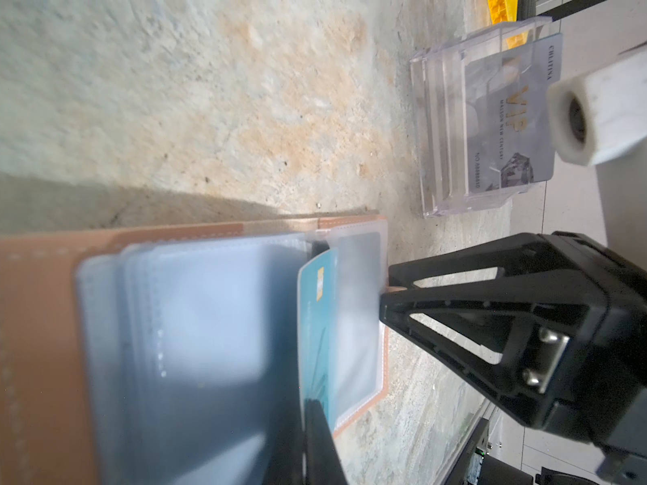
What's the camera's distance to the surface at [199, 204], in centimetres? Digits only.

8

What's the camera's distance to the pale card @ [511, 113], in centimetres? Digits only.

20

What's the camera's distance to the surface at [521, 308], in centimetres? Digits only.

12

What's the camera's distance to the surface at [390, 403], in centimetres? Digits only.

18

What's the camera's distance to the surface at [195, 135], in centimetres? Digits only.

7

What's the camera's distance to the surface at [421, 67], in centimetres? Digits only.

18

